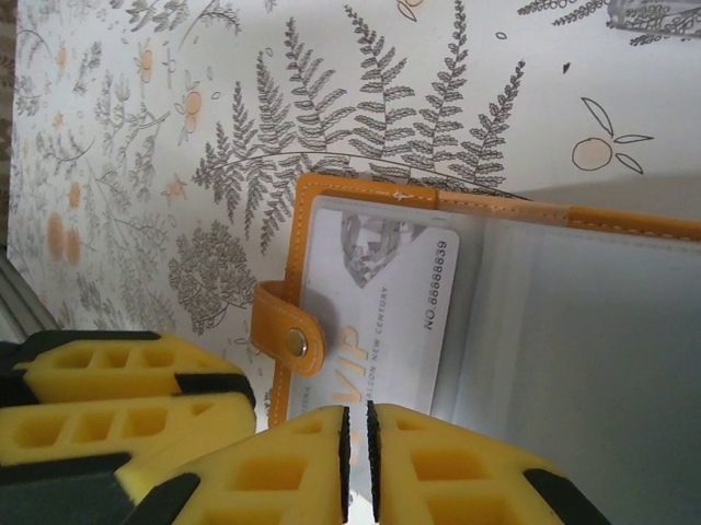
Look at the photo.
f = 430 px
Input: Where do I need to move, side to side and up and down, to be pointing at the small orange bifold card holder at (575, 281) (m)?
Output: 0.047m to the right and 0.029m up
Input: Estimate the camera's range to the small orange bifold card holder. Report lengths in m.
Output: ~0.092m
